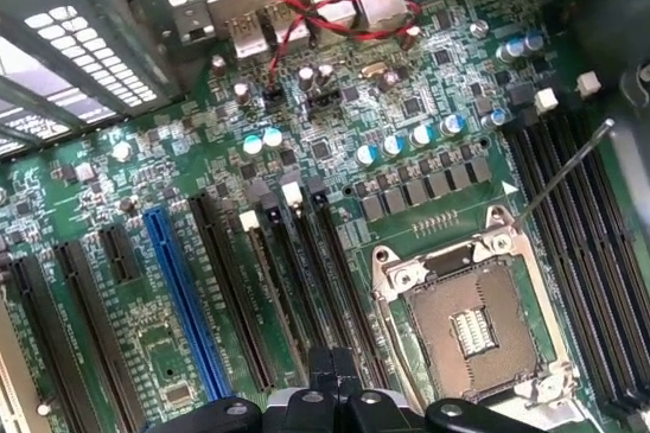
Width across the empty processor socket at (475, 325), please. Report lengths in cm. ~4.7 cm
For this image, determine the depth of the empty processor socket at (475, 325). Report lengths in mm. ~212 mm
